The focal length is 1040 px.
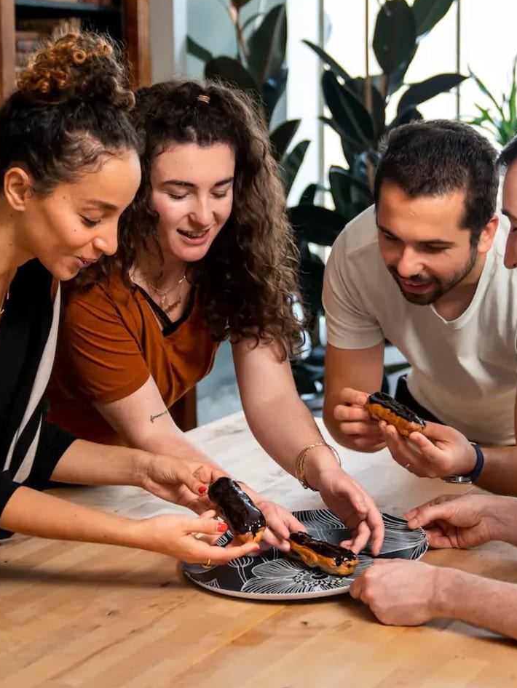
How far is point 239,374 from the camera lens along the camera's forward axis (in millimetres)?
2298

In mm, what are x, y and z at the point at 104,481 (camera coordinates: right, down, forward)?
(-290, 260, 1971)

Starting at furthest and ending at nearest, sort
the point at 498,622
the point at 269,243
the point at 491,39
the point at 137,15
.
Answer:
the point at 491,39
the point at 137,15
the point at 269,243
the point at 498,622

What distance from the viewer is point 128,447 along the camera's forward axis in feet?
6.75

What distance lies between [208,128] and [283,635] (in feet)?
3.36

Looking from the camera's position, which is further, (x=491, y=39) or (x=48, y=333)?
(x=491, y=39)

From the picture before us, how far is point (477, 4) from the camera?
4998 millimetres

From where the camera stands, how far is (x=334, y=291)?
2349 millimetres

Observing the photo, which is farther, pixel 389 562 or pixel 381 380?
pixel 381 380

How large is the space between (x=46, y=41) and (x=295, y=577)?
3.52 ft

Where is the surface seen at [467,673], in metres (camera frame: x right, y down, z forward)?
(0.27, 0.43, 1.37)

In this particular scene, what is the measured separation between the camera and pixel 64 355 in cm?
213

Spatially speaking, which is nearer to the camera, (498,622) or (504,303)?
(498,622)

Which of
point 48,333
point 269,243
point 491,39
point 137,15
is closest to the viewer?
point 48,333

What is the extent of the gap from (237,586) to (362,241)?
917mm

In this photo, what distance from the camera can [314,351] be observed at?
14.4 feet

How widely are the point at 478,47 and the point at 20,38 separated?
2.39m

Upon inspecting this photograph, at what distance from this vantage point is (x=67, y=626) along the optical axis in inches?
60.3

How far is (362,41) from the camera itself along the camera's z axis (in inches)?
208

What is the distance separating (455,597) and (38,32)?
286 cm

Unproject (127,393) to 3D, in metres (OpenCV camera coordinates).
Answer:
(-0.26, 0.10, 2.08)

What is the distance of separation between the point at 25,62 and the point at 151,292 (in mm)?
1815

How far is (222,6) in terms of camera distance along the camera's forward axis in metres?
4.58
